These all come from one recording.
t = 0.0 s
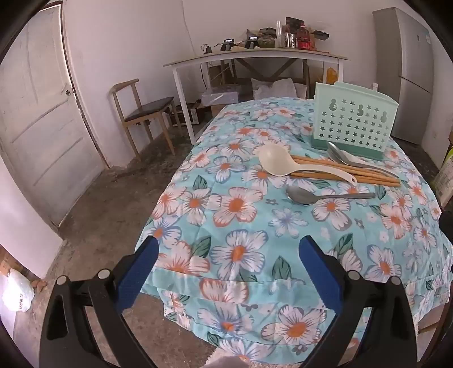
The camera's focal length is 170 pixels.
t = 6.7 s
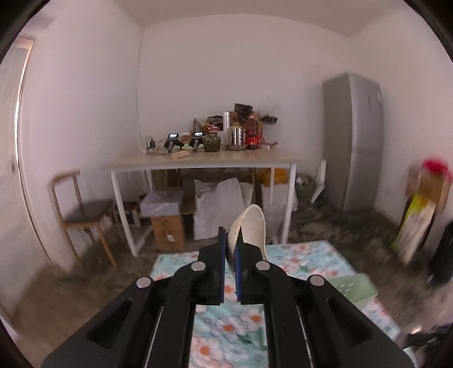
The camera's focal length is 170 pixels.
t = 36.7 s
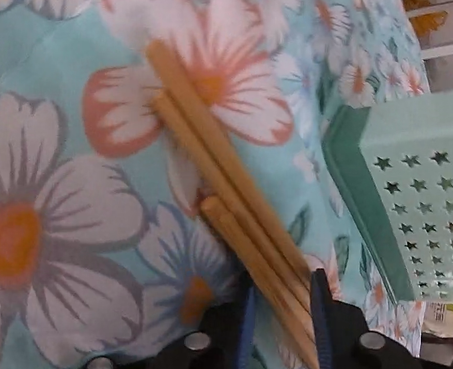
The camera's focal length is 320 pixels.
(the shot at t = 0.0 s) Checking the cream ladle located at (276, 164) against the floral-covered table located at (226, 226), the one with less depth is the floral-covered table.
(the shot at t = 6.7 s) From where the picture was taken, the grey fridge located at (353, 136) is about 1416mm away.
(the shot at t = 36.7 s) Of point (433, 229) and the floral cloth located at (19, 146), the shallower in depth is the floral cloth located at (19, 146).
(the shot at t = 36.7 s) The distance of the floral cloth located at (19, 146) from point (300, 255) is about 93mm.
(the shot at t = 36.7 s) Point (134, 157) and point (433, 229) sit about 181mm from each other.
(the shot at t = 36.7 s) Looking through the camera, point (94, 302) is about 66mm away.
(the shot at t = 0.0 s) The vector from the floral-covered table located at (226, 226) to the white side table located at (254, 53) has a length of 1037mm.
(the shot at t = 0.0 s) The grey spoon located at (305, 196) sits 229mm from the camera.
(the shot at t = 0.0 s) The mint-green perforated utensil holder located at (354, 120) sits 250mm from the camera.
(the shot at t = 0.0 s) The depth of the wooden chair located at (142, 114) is 1140mm.
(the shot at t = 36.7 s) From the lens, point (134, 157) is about 79mm away.
